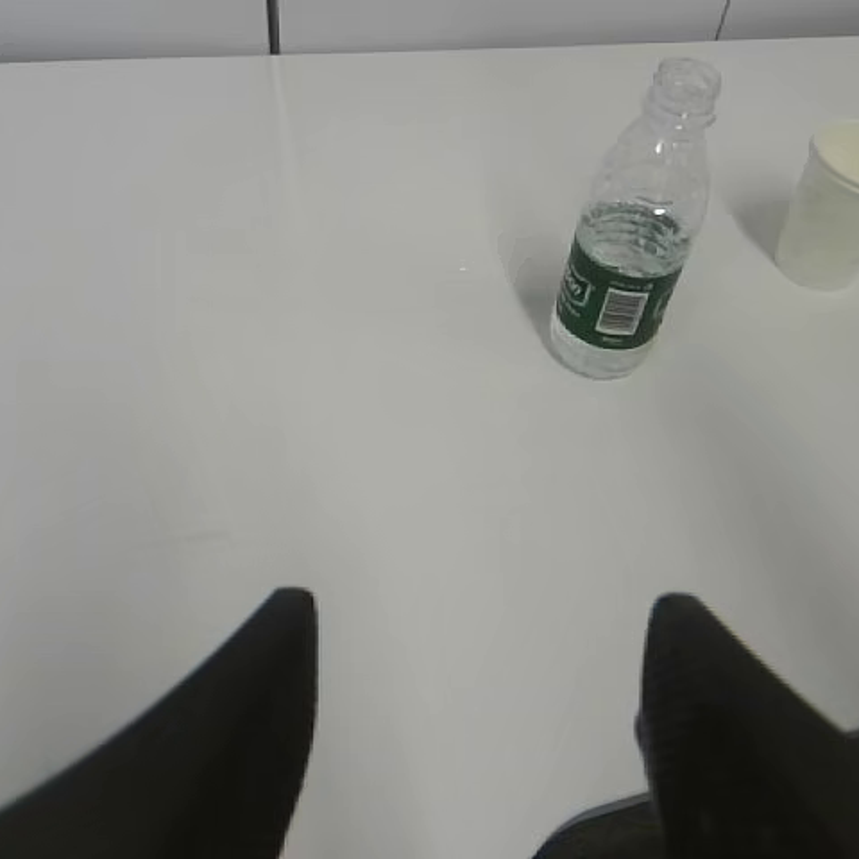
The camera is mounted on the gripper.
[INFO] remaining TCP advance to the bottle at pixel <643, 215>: 310 millimetres
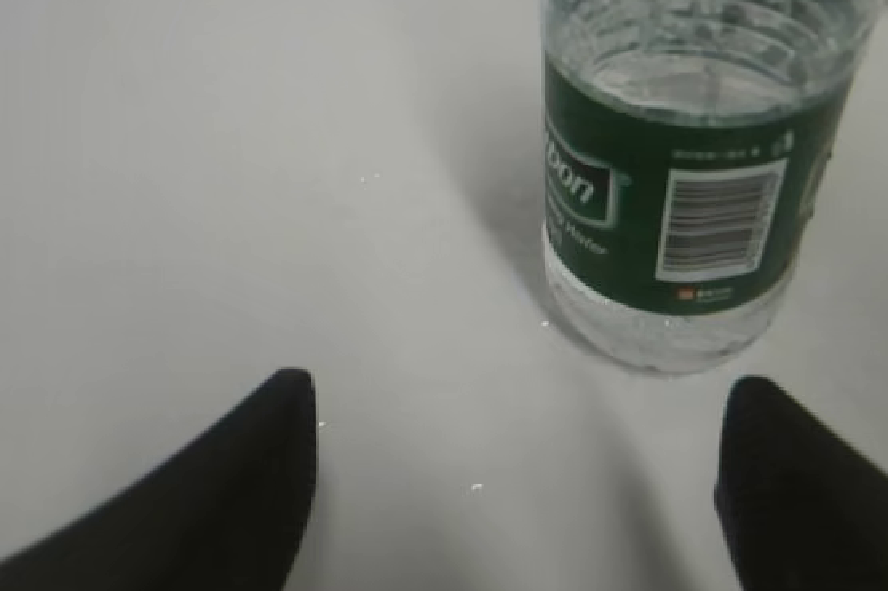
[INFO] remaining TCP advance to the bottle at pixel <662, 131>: 21 millimetres
